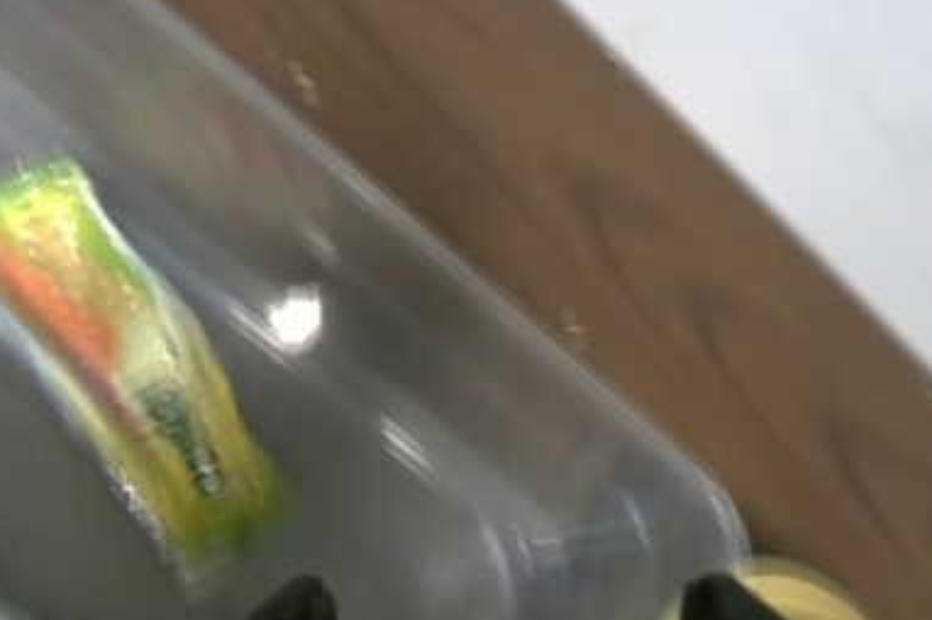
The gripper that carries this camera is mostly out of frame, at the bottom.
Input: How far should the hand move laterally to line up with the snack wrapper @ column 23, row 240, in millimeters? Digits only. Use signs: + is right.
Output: -145
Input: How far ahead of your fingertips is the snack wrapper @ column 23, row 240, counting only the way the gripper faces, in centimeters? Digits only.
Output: 15.4
